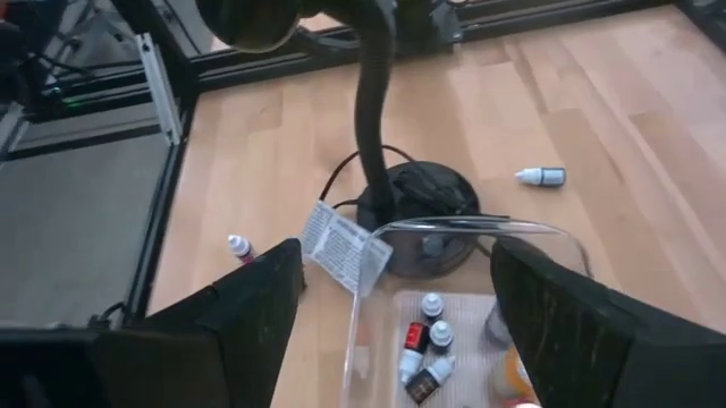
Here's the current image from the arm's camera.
Does the lamp at (x=373, y=108) lie within 9.7 cm of the gripper's fingertips in a direct line?
Options: Yes | No
No
To get the lamp at (x=373, y=108) to the printed tag at (x=339, y=246), which way does it have to go in the frame: down or up?
Options: up | down
down
To keep away from the printed tag at (x=339, y=246), should the gripper head left or head right?
Options: right | left
right
Can you tell me whether moving the gripper 50 cm forward would bring its fingertips beyond the printed tag at (x=339, y=246)?
Options: Yes | No
Yes
